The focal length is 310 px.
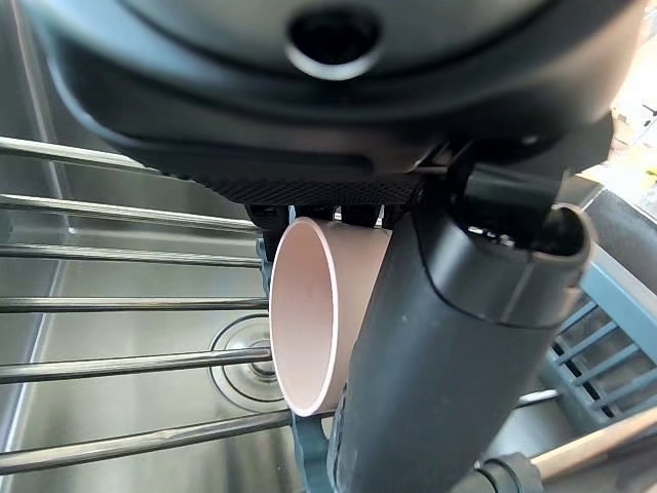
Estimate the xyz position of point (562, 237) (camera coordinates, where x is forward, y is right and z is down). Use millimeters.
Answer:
(59, 41, -4)

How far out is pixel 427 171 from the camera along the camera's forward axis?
63 mm

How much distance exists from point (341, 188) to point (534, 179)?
0.041m

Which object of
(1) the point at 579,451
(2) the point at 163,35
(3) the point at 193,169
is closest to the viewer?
(2) the point at 163,35

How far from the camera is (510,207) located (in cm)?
5.7

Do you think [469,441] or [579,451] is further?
[579,451]

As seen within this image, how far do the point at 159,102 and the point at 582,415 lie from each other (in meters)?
0.292

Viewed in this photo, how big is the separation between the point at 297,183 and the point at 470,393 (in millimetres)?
62

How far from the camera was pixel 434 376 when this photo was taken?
0.209 ft

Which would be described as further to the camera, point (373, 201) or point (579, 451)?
point (579, 451)

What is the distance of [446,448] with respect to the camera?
0.234 feet

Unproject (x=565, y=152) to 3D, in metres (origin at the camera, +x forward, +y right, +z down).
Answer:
(0.056, 0.039, -0.019)

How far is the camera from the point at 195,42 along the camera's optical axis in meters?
0.039

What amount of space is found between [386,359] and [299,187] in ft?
0.156

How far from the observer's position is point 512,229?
0.059m

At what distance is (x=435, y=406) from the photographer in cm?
6.7

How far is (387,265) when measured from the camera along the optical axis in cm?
7.1

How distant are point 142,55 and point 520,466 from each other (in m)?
0.122

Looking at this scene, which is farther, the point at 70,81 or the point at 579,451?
the point at 579,451

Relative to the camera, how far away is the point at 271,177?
6.3cm

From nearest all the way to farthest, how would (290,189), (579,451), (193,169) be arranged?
(193,169) → (290,189) → (579,451)

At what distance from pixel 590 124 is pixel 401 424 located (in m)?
0.070

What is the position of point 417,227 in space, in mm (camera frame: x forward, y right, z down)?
(62, 15, -6)
